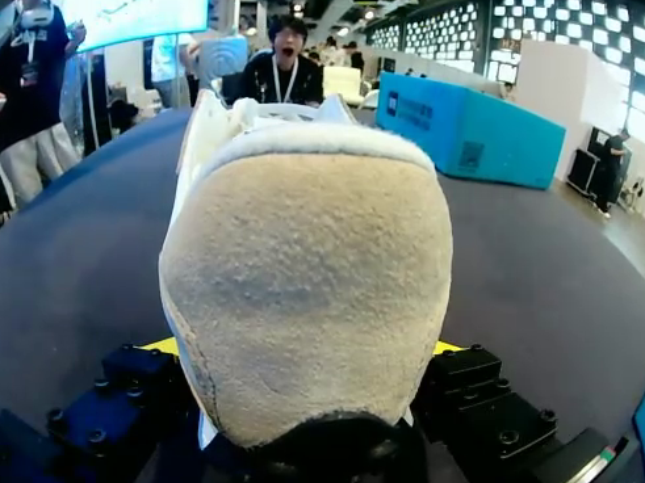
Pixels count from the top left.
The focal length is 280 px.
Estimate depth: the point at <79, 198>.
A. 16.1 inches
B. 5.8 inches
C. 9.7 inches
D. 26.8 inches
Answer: C. 9.7 inches
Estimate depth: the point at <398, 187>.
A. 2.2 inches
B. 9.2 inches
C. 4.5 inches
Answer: A. 2.2 inches
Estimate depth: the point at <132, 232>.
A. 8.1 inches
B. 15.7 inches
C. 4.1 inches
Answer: A. 8.1 inches
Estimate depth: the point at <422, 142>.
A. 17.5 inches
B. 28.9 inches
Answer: A. 17.5 inches
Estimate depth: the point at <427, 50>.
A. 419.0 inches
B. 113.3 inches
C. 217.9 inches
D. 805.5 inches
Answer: C. 217.9 inches
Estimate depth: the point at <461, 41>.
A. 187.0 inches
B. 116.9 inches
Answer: A. 187.0 inches
